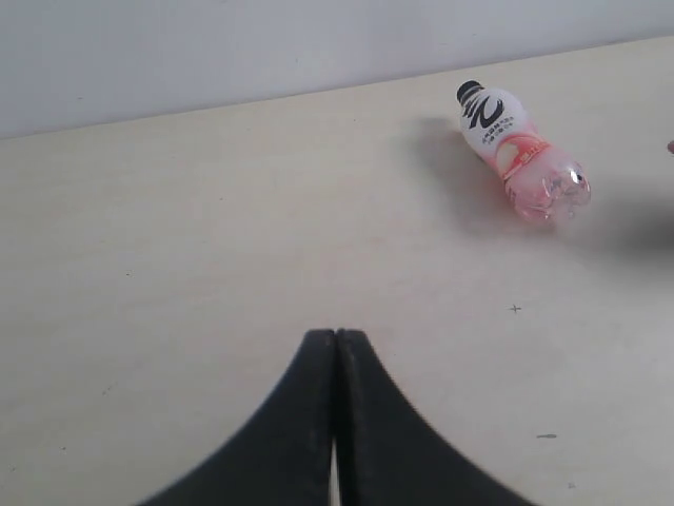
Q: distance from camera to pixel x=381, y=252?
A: About 473 millimetres.
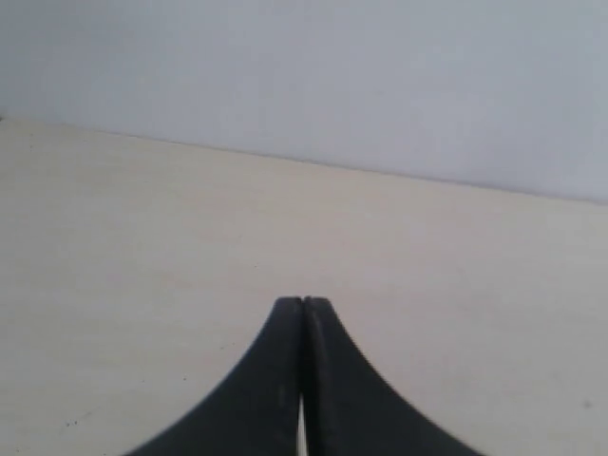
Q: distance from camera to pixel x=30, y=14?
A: About 589 millimetres.
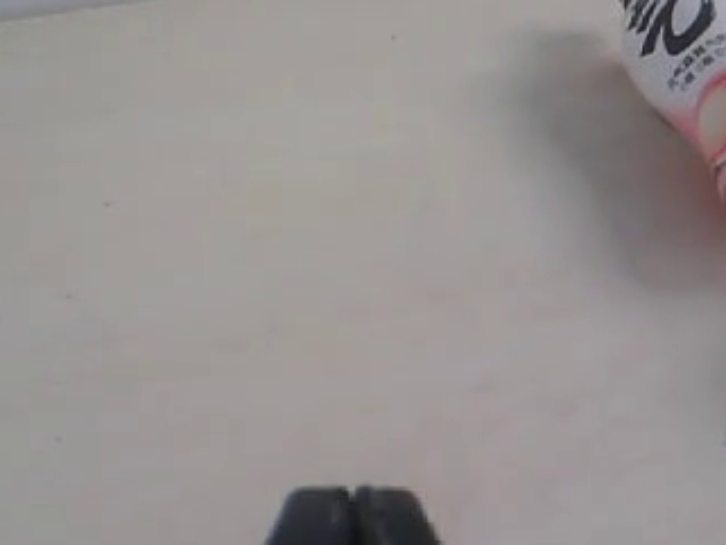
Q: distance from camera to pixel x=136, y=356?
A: About 456 millimetres.
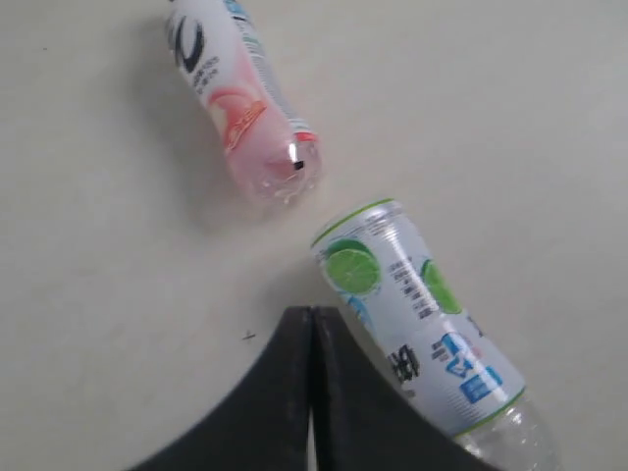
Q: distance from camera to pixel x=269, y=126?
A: About 320 millimetres.
